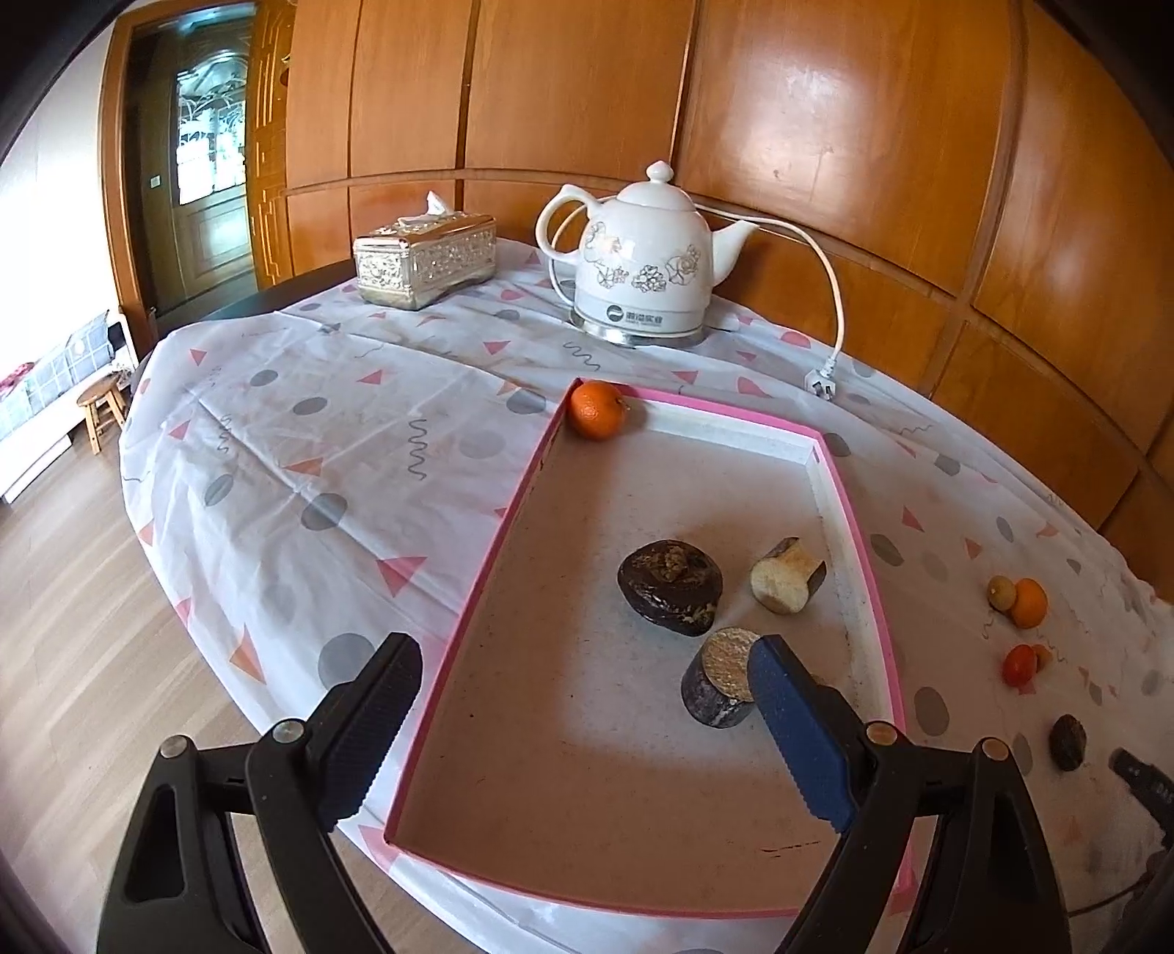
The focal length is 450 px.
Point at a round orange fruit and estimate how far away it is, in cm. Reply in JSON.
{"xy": [596, 409], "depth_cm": 27.7}
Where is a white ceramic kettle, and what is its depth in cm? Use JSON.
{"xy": [650, 263], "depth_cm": 37.4}
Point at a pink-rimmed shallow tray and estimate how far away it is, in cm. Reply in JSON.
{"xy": [560, 773], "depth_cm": 14.7}
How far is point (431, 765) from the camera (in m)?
0.138
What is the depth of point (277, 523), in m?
0.218
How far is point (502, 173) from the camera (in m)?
0.549
